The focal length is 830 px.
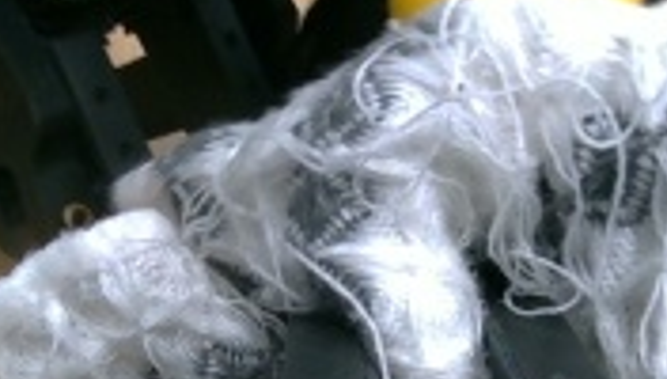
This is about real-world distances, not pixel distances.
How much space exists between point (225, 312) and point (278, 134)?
2.1cm

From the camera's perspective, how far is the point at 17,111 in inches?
5.31

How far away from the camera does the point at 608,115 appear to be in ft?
0.297

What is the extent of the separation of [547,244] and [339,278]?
24mm

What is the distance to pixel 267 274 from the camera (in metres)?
0.093

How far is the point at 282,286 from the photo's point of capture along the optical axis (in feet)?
0.304

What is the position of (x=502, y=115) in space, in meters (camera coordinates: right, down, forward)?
(0.018, -0.008, 0.090)

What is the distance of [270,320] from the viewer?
0.095 m

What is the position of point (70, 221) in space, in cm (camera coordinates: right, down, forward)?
(-4.5, 0.6, 14.2)

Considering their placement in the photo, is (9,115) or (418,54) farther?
(9,115)

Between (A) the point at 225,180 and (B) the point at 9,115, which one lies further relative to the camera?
(B) the point at 9,115

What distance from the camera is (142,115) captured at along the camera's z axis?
180 millimetres

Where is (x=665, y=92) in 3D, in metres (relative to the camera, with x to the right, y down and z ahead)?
(0.036, -0.010, 0.091)

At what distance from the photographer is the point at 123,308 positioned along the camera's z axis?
0.307 feet

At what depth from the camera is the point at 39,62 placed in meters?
0.135

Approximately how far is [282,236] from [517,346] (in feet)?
0.093

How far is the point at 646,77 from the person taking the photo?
91 millimetres

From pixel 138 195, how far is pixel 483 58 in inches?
1.78

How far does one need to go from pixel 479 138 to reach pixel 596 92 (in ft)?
0.046
